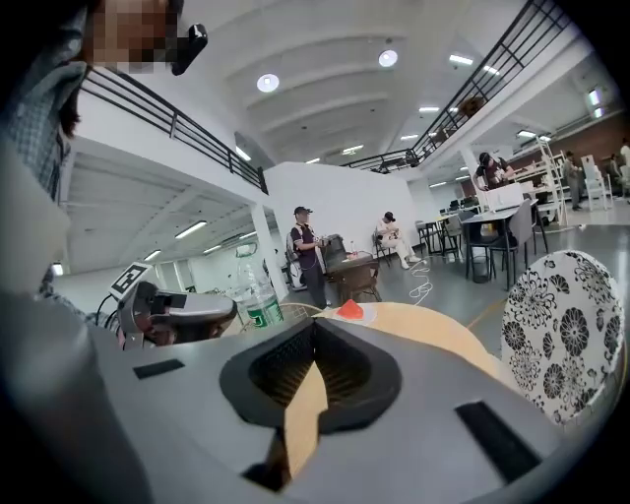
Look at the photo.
What is the range offset of the spot at pixel 281,147 behind the spot at pixel 378,247?
=> 6.2 feet.
Tell me by how much the spot at pixel 312,192 is farther from the camera than the spot at pixel 230,185.
=> Approximately 3.9 feet.
how far away is the spot at pixel 390,226 from the camera in this shot
=> Maybe 9.4 feet.
What distance is the spot at pixel 315,146 from the camera at?
=> It's about 17.5 feet away.
What's the camera's distance to the spot at pixel 258,158?
=> It's roughly 15.7 feet from the lens.
Now find how far the spot at pixel 315,146 is from the spot at pixel 230,185.
=> roughly 14.5 feet
What is the true 3D distance from the spot at pixel 312,192 to the spot at pixel 258,158?
=> That's roughly 9.7 feet.
